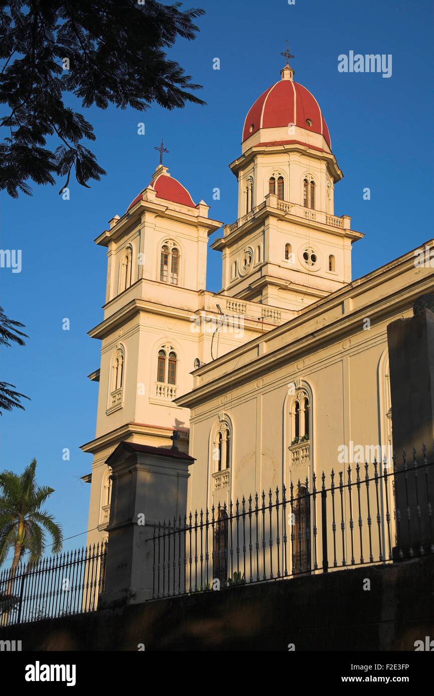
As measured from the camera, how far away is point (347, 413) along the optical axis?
2180 centimetres

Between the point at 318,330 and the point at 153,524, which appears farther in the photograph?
the point at 318,330

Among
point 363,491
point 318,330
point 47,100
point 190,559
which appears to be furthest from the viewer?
point 318,330

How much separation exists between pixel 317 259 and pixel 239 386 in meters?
14.1

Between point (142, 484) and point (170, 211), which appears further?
point (170, 211)

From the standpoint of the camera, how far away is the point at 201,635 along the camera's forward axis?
9.39 meters

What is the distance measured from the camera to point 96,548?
44.9ft

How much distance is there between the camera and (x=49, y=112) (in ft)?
29.7

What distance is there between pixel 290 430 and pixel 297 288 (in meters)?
14.5

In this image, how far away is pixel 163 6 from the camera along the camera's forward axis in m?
8.62

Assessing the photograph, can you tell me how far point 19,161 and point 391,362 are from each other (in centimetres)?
447

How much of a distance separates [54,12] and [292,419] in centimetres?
1684

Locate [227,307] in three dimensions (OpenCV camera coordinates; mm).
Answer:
(439, -1643, 34875)

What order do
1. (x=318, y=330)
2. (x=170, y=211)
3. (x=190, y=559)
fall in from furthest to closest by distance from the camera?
1. (x=170, y=211)
2. (x=318, y=330)
3. (x=190, y=559)

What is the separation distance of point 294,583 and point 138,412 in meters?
24.5

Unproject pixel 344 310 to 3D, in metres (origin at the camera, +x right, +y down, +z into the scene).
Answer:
(3.39, -0.99, 22.80)

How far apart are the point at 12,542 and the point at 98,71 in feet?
118

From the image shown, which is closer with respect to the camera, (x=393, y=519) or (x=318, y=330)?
(x=393, y=519)

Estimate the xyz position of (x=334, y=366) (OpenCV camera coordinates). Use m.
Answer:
(3.10, 0.49, 22.72)

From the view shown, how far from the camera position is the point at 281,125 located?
137 feet

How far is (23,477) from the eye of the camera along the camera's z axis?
142 ft

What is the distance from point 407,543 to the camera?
780cm

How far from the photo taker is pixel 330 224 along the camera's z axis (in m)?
40.4
